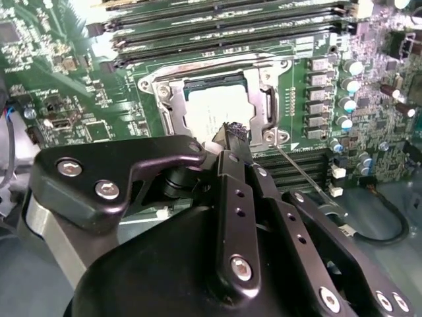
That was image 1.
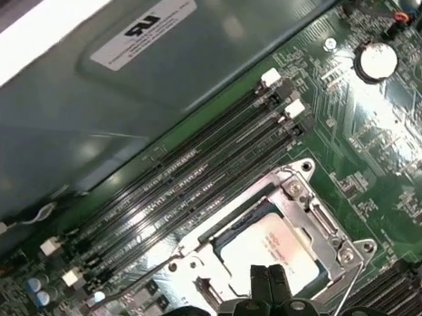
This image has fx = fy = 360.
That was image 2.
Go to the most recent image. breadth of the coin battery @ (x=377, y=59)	0.023 m
